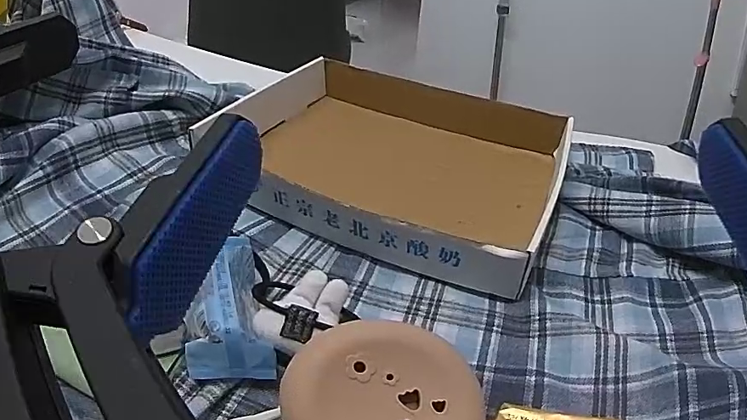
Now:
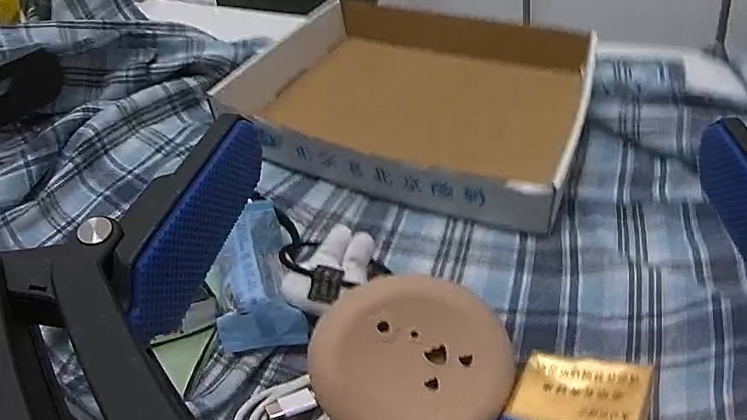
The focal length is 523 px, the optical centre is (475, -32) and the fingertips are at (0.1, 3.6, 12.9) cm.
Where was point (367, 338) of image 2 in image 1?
[342, 376]
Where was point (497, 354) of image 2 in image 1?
[469, 404]
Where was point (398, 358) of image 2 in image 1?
[372, 398]
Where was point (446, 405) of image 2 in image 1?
out of view
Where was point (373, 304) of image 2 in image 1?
[350, 345]
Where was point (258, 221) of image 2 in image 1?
[235, 256]
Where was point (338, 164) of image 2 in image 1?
[315, 213]
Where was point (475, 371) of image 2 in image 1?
[447, 417]
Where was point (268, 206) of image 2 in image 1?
[245, 243]
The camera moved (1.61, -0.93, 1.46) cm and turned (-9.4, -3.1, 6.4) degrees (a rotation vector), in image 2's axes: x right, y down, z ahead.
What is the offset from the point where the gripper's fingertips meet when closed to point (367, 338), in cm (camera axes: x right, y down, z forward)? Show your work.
Match in image 1: (342, 376)
Lens distortion: too large to triangulate
Depth by eye: about 16.3 cm
Right of the camera: about -4.2 cm
Down from the camera: about 14.4 cm
Offset = (right, down, depth) - fingertips = (-4.2, 14.4, 16.3) - (0.1, 3.6, 12.9) = (-4.3, 10.8, 3.4) cm
Between the fingers? no
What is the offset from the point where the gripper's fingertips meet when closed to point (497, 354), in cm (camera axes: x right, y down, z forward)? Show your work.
Match in image 1: (469, 404)
Lens distortion: too large to triangulate
Depth by eye: about 16.7 cm
Right of the camera: about 0.9 cm
Down from the camera: about 15.4 cm
Offset = (right, down, depth) - fingertips = (0.9, 15.4, 16.7) - (0.1, 3.6, 12.9) = (0.8, 11.8, 3.8) cm
Between the fingers? no
